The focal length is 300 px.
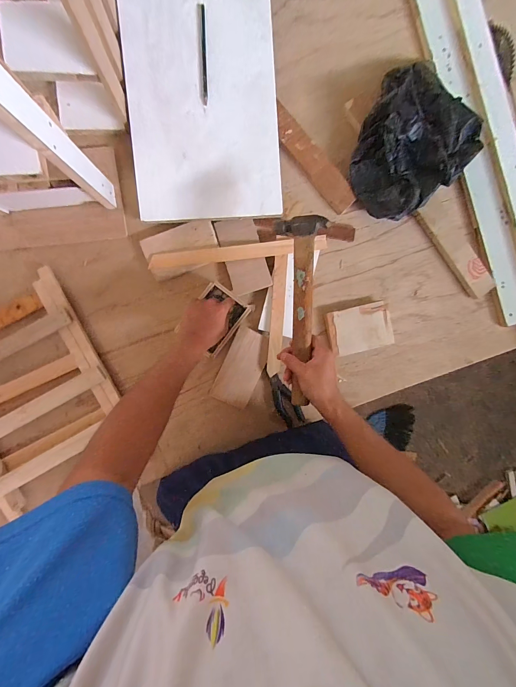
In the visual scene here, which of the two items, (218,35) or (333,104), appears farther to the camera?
(333,104)

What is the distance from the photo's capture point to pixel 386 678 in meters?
0.16

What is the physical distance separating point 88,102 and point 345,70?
53.6 cm

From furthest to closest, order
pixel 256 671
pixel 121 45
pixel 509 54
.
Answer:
pixel 509 54 > pixel 121 45 > pixel 256 671

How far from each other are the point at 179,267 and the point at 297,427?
41.9 cm

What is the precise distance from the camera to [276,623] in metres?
0.19

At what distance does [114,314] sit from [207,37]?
1.820 feet

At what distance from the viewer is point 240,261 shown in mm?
619

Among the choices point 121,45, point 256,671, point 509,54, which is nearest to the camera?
point 256,671

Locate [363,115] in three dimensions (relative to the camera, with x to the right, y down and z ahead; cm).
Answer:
(22.1, -47.7, 62.4)

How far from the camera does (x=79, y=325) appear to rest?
23.27 inches

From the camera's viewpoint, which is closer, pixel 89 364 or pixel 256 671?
pixel 256 671

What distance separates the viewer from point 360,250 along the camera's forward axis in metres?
0.65

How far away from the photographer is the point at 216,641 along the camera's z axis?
18.2 centimetres

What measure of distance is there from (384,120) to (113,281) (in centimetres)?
61.5

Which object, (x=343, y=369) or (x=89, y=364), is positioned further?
(x=343, y=369)

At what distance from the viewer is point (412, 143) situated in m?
0.57

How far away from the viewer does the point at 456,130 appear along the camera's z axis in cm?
55.6

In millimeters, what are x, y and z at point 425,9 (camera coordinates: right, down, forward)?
(353, -705, 629)

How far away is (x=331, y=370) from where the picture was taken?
482 millimetres

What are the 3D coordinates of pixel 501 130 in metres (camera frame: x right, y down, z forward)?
(0.511, -0.447, 0.624)

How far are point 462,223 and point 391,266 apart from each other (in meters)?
0.18

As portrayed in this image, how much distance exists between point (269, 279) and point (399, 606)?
524mm
